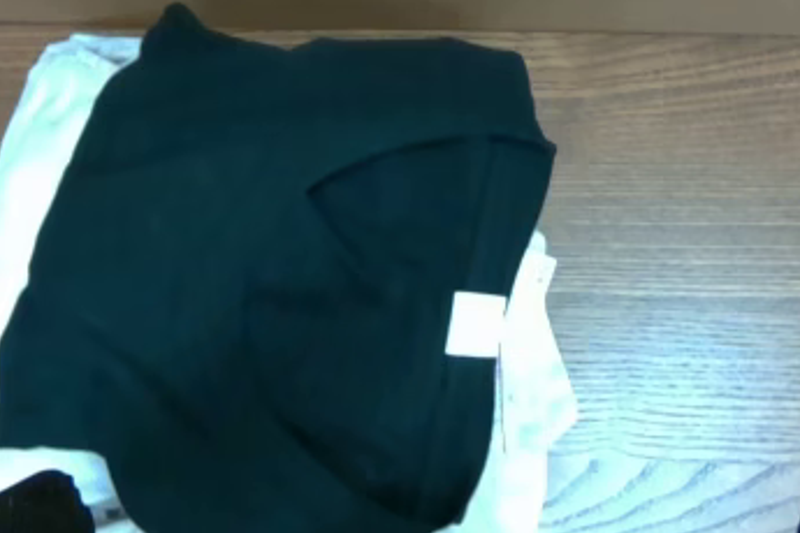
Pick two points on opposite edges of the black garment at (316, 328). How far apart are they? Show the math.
Actual size ~ 19.7 cm
Opposite edges: (31, 264), (492, 368)
Size in pixels = sqrt((492 - 31)**2 + (368 - 264)**2) = 473 px
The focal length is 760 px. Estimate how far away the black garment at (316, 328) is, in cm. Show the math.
Depth = focal length * actual size / size in pixels = 760 * 19.7 / 473 = 31.7 cm
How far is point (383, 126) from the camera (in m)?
0.329
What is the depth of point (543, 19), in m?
0.451
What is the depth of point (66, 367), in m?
0.305
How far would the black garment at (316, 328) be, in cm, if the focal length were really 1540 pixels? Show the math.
Depth = focal length * actual size / size in pixels = 1540 * 19.7 / 473 = 64.1 cm
